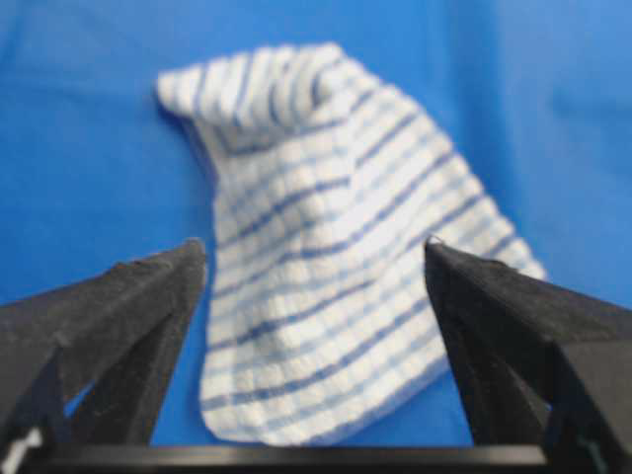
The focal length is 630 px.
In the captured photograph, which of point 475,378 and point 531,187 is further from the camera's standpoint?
point 531,187

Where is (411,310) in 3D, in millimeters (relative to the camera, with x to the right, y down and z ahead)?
(50, 36, 295)

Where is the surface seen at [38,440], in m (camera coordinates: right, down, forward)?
(-0.037, 0.029, 0.087)

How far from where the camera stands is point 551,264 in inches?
12.51

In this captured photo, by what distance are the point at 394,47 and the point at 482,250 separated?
6.03 inches

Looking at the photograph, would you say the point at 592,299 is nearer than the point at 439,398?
Yes

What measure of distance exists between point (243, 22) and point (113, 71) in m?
0.089

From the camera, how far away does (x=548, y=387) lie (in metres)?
0.091

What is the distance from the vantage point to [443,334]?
0.482 ft

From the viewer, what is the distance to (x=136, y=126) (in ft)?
1.156

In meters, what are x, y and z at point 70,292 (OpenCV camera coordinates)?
(-0.044, 0.011, 0.118)

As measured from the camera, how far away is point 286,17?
1.338ft

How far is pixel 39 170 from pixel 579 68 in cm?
32.6

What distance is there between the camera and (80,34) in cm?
39.2

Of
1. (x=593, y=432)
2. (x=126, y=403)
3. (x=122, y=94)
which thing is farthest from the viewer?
(x=122, y=94)

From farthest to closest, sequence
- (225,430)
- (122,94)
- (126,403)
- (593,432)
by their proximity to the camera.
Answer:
(122,94), (225,430), (126,403), (593,432)

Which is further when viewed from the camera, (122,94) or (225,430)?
(122,94)

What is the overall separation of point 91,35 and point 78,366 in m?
0.342

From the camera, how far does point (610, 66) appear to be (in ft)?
1.296

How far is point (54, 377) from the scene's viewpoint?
0.091 m

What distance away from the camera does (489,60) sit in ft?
1.293

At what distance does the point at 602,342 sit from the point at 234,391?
202mm

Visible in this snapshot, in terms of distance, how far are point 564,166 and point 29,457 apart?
0.329 metres
